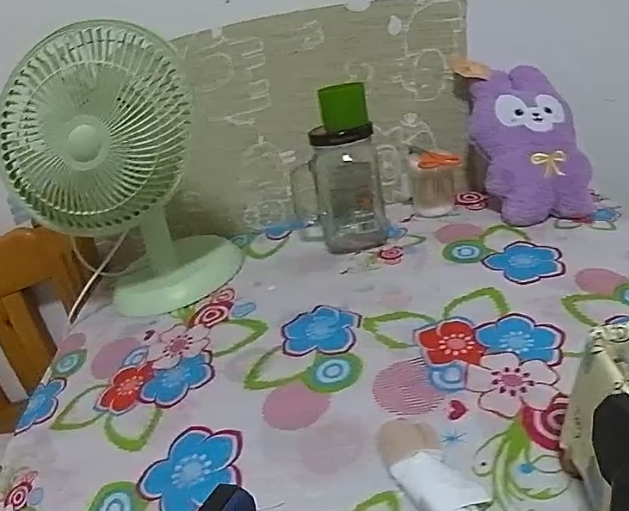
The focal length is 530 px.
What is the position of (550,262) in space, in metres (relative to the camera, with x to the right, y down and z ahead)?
(0.237, 0.004, 0.500)

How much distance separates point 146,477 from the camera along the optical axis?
35.4cm

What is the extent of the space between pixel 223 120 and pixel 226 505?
2.101 feet

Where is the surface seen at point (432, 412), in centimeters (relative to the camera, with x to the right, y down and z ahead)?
(8.0, 10.8, 34.8)

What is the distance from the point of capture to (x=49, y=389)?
19.53 inches

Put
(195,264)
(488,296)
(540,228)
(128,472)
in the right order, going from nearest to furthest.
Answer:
1. (128,472)
2. (488,296)
3. (540,228)
4. (195,264)

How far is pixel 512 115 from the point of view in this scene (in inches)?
23.59

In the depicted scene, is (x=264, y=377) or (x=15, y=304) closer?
(x=264, y=377)

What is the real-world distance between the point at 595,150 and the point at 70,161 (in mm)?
695

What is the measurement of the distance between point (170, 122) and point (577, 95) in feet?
1.806

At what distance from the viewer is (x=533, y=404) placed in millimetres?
328

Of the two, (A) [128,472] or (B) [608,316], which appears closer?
(A) [128,472]

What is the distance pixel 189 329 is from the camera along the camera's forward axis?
536mm

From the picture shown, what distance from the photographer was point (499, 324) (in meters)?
0.423

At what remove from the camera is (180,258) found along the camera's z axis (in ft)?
2.144

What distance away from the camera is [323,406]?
38.1 cm

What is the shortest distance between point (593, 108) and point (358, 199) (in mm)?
395

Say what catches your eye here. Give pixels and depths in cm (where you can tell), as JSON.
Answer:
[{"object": "small jar", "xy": [433, 184], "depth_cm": 64.5}, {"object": "purple plush rabbit", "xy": [536, 145], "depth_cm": 58.0}, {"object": "green fan", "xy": [97, 145], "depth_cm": 46.1}, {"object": "glass jar", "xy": [351, 188]}, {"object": "tablecloth", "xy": [321, 395], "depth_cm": 39.3}]
